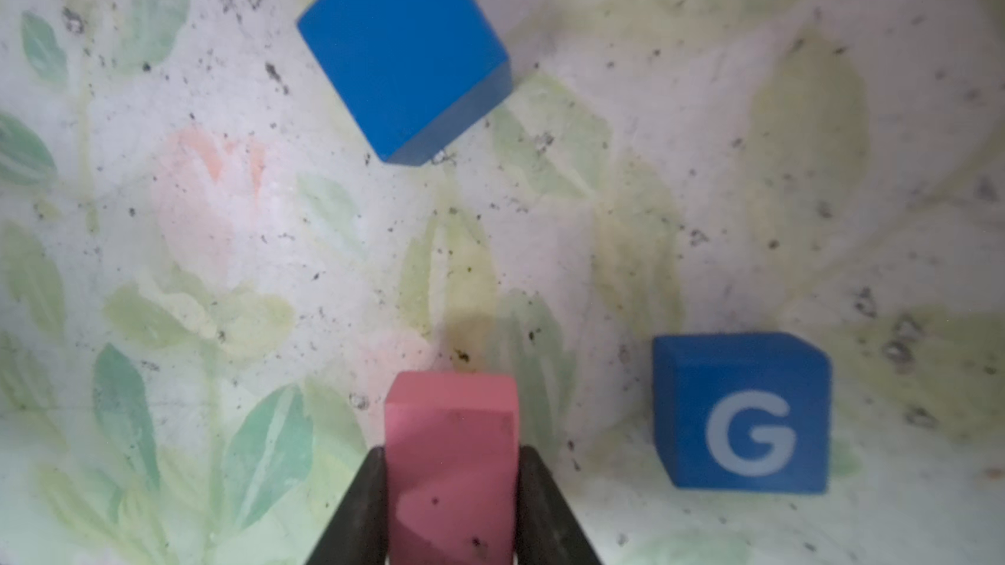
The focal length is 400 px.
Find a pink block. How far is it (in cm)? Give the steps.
Position in the image: (448, 415)
Edge pixels: (387, 473), (516, 473)
Size in the image = 516 - 387 = 129 px
Real size: about 2.8 cm
Depth = focal length * real size / size in the image = 400 * 2.8 / 129 = 8.7 cm
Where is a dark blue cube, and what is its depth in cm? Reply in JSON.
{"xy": [740, 390], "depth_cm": 8.3}
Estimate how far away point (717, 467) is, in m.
0.087
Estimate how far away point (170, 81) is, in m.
0.114
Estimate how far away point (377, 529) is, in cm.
7.7
